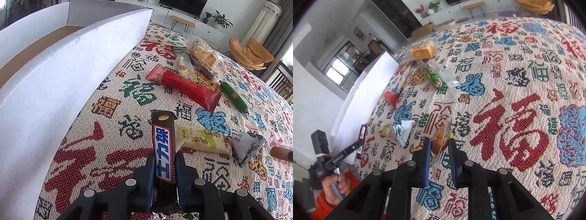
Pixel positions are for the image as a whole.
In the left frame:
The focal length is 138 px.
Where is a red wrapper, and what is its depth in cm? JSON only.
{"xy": [185, 86], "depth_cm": 22.4}
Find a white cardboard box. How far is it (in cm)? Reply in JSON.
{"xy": [51, 83], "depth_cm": 8.0}
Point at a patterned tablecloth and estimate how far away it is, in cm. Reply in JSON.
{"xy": [122, 110], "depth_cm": 18.4}
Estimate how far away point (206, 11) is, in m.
1.98
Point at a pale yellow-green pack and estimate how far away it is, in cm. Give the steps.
Position in the image: (202, 139)
Edge pixels: (201, 151), (204, 129)
Span in the image = sqrt((204 - 201)^2 + (151 - 129)^2) = 22 px
Actual span ≈ 3.1 cm
Depth = focal length * actual span / span in the image = 138 * 3.1 / 22 = 19.4 cm
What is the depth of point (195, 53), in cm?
32.5
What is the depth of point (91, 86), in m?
0.17
